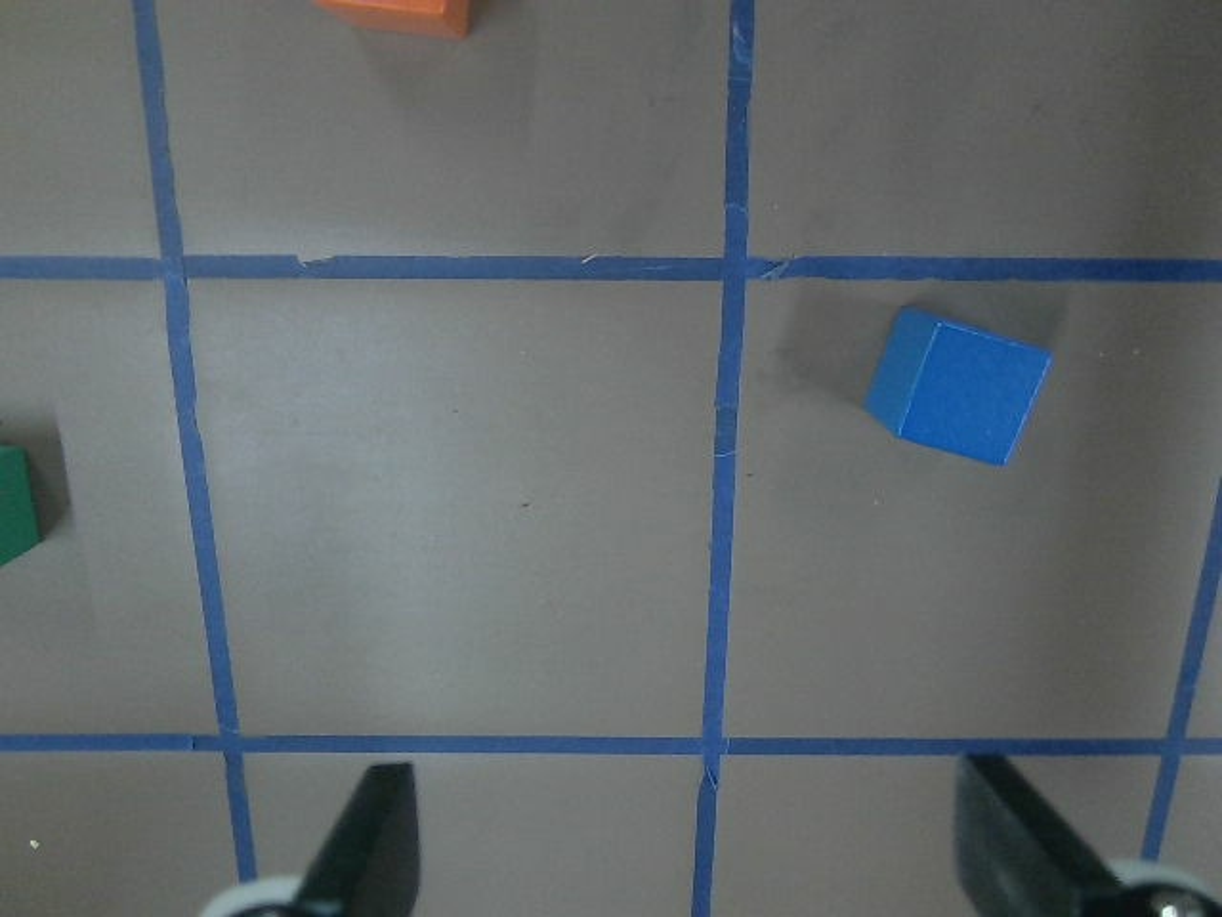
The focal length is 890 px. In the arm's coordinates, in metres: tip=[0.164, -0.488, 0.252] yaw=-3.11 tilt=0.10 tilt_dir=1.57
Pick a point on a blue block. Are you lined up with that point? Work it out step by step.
Blue block: at (957, 386)
Going straight down, the gripper lands at: (642, 466)
Gap right in the picture ≈ 0.123 m
Gap up in the picture ≈ 0.041 m
Picture right, in the arm's axes = (cos(yaw), sin(yaw)) = (cos(-3.11), sin(-3.11)) = (-1.000, -0.032)
Picture up, in the arm's axes = (-sin(yaw), cos(yaw)) = (0.032, -1.000)
Move = gap right · picture right + gap up · picture up = 0.123 · (-1.000, -0.032) + 0.041 · (0.032, -1.000) = (-0.122, -0.045) m
Target = tip + move = (0.164, -0.488) + (-0.122, -0.045) = (0.042, -0.533) m
Distance to move = √((-0.122)² + (-0.045)²) = 0.130 m
Lined up (within 0.02 m)? 0.130 ≥ 0.02, so no
